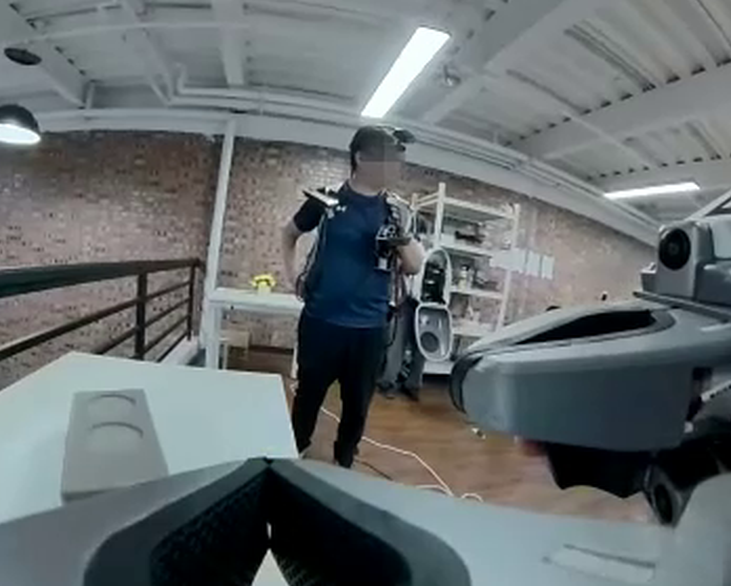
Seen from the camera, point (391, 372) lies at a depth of 292.5 centimetres.
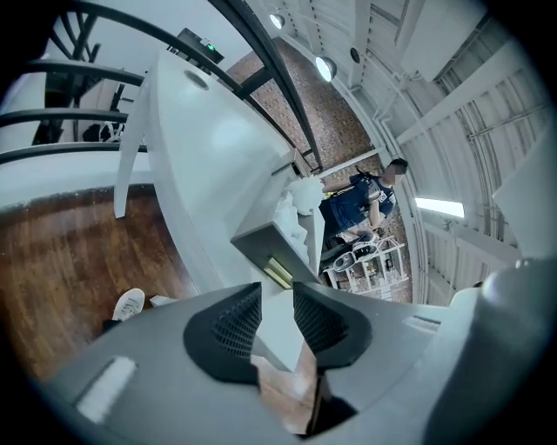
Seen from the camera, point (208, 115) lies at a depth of 18.0 centimetres.
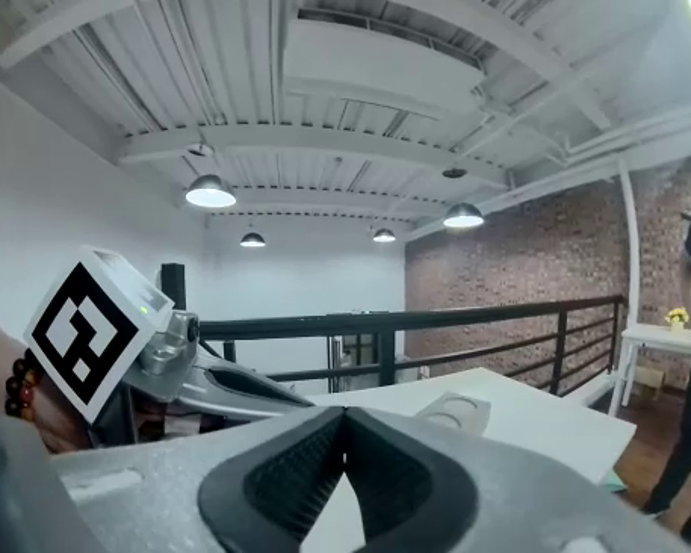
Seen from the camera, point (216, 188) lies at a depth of 192.1 centimetres.
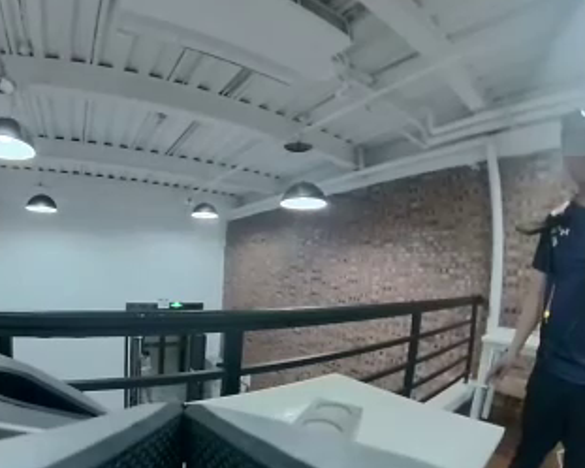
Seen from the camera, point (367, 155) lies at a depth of 449.9 centimetres.
